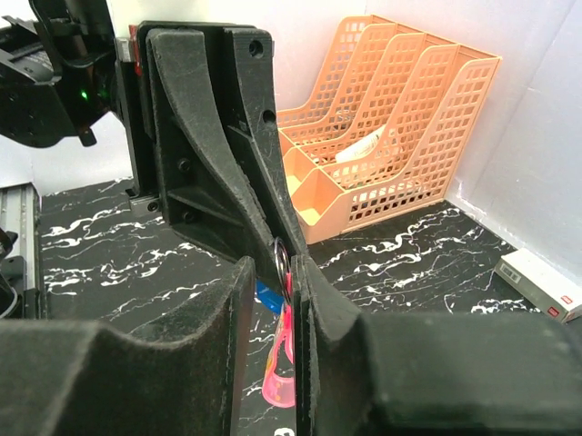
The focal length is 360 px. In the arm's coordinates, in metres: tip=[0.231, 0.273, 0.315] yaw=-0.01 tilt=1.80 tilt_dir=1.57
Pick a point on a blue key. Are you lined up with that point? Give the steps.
Blue key: pixel (266, 298)
Going straight down, the gripper lands at: (271, 282)
Error right in the image ≈ -0.002 m
Error up in the image ≈ 0.006 m, ignoring height (the point only appears below the landing spot because of the viewpoint)
Image right, in the arm's axes = (cos(yaw), sin(yaw)) = (cos(-0.01), sin(-0.01)) = (1.000, -0.010)
Image up, in the arm's axes = (-sin(yaw), cos(yaw)) = (0.010, 1.000)
Move = error right × image right + error up × image up = -0.002 × (1.000, -0.010) + 0.006 × (0.010, 1.000) = (-0.002, 0.006) m
New position = tip + move = (0.231, 0.273) + (-0.002, 0.006) = (0.229, 0.279) m
Length of the move = √((-0.002)² + 0.006²) = 0.006 m
Lined up (within 0.02 m)? 0.006 < 0.02, so yes
